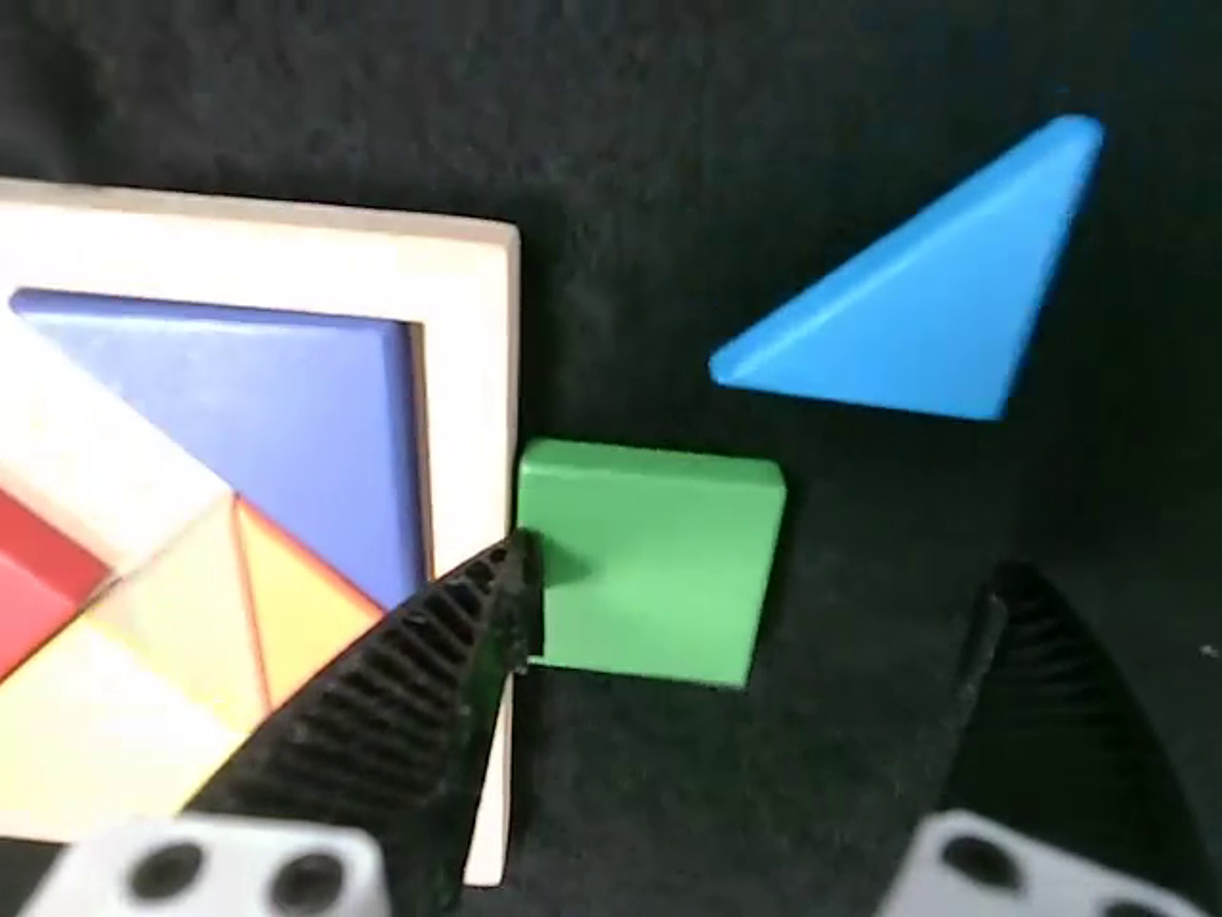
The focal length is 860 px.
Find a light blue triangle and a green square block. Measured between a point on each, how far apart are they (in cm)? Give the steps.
Light blue triangle: pixel (936, 308), depth: about 9.8 cm
Green square block: pixel (650, 562), depth: about 12.3 cm
Difference in the image plane: about 4.5 cm
Depth difference = 12.3 - 9.8 = 2.5 cm
Total distance = sqrt(difference in the image plane^2 + depth difference^2) = sqrt(4.5^2 + 2.5^2) = 5.1 cm
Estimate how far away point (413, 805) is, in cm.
8.3
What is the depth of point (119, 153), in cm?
10.4
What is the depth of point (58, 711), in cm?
15.0
